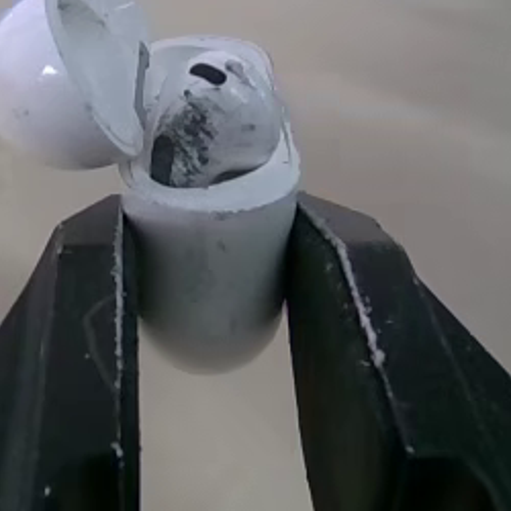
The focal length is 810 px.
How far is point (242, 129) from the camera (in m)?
0.086
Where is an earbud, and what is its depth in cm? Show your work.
Location: (217, 115)
Edges: (152, 119), (283, 119)
Apparent size = 283 − 152 = 131 px
Real size ≈ 1.4 cm
Distance from the camera = focal length × real size / apparent size = 810 × 1.4 / 131 = 8.7 cm
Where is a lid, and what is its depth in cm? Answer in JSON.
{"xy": [90, 7], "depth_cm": 9.2}
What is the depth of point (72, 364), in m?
0.066
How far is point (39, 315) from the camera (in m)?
0.072
